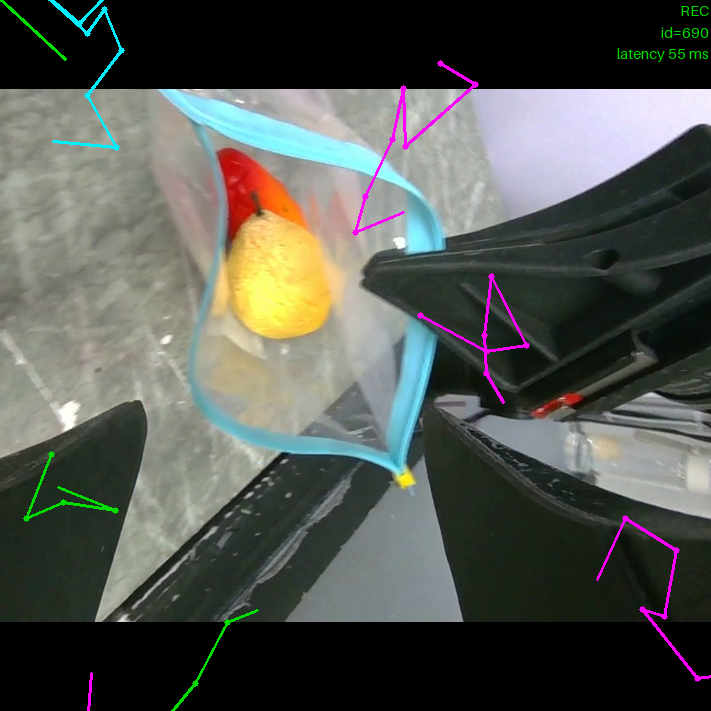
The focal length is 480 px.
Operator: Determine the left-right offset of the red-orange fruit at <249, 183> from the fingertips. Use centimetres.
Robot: 3.0 cm to the left
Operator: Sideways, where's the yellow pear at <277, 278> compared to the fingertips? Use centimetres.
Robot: 1.0 cm to the left
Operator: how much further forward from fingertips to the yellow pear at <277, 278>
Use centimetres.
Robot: about 13.3 cm
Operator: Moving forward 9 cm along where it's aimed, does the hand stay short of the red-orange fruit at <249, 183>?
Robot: yes
